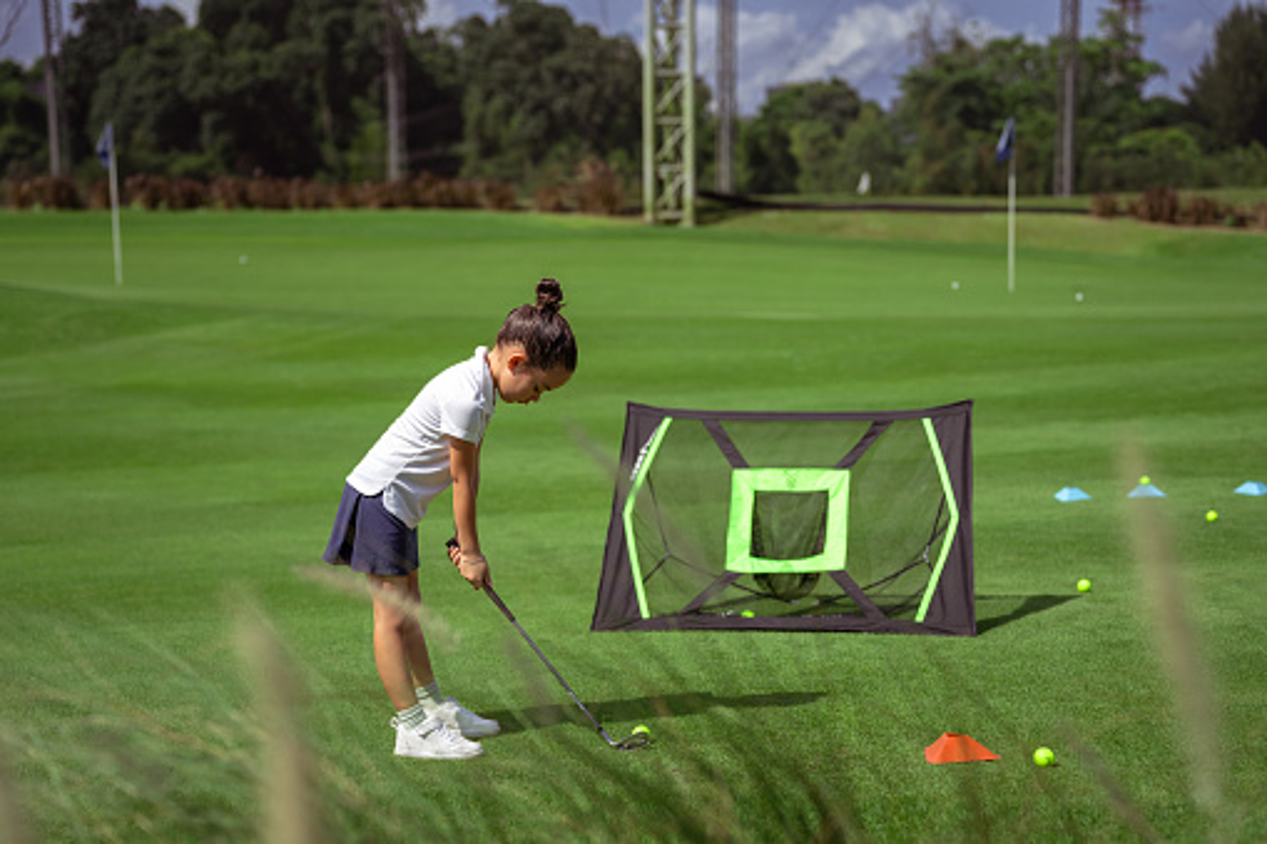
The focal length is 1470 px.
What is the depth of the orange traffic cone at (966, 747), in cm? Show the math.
Opposite edges: (925, 760), (999, 756)
Actual size ≈ 21.5 cm
Apparent size = √((999 − 925)² + (760 − 756)²) = 74 px
Depth = focal length × actual size ÷ apparent size = 1470 × 21.5 ÷ 74 = 427.1 cm
